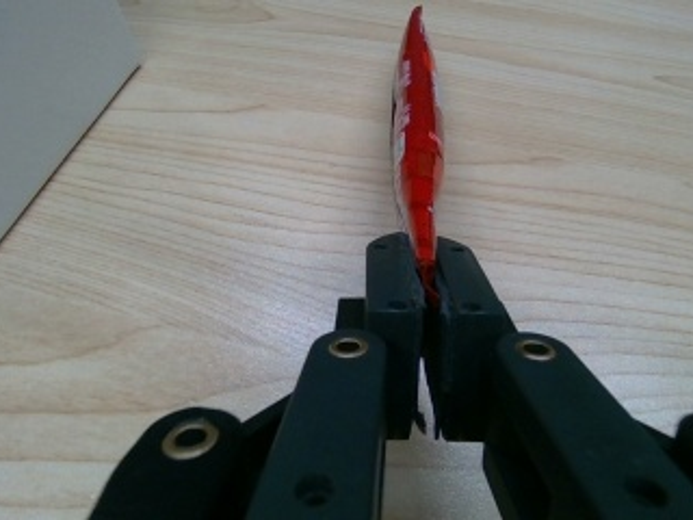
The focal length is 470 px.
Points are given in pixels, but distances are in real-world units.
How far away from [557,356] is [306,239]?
0.310 ft

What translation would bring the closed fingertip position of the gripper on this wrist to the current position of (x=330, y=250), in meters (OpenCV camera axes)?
(-0.021, -0.009, 0.035)

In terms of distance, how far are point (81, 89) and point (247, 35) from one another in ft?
0.250

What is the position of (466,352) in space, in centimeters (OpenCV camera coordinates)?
(2.0, 1.5, 7.7)

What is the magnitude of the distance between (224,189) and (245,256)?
0.030 m

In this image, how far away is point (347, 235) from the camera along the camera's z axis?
15.0cm

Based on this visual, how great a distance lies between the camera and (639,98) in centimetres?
18.4

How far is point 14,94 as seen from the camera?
0.480 ft

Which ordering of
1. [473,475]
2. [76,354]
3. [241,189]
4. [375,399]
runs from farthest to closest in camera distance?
[241,189]
[76,354]
[473,475]
[375,399]

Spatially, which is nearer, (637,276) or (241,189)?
(637,276)

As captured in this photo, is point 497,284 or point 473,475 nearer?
point 473,475

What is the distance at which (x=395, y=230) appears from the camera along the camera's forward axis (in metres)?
0.150

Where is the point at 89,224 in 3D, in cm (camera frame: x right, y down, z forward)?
(-8.2, -1.1, 15.5)

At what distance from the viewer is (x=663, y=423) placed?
11.4cm

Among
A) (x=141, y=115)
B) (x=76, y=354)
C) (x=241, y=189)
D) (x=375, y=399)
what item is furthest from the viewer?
(x=141, y=115)

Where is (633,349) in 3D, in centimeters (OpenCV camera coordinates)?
(8.0, 2.5, 12.5)

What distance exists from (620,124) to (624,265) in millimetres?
68

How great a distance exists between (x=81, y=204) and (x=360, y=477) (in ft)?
0.483

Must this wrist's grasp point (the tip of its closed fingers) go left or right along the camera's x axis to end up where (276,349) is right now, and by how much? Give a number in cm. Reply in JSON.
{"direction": "left", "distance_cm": 3.5}

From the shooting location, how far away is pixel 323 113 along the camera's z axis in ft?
0.598

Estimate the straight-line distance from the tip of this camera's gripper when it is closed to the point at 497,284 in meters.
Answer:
0.039

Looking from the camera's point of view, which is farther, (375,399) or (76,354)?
(76,354)

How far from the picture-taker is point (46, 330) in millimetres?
135

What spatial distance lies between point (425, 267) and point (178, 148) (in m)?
0.117

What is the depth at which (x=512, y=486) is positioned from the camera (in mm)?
66

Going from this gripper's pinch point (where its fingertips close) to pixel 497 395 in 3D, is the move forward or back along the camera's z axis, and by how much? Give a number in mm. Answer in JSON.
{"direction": "back", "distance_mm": 40}

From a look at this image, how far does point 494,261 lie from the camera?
14.3 centimetres
